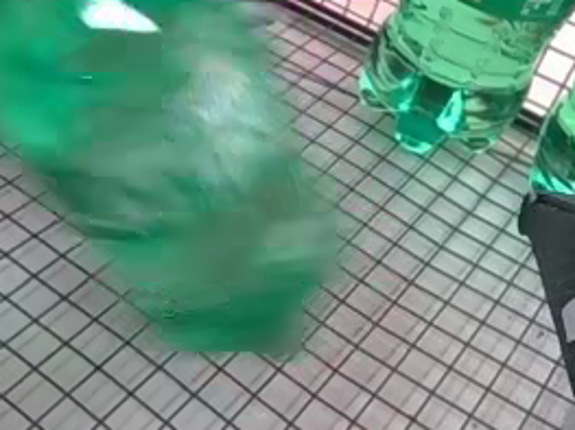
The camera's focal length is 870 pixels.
Straight-line distance, the surface at (370,118) to the surface at (165,404): 17.1 centimetres.
The picture puts the surface at (25,326) at a depth of 25.6 centimetres.
Comparing how far the surface at (370,118) and the surface at (53,319) are from the camera, the nearer is the surface at (53,319).
The estimated depth of the surface at (165,404) from the camera is 24.9 centimetres.
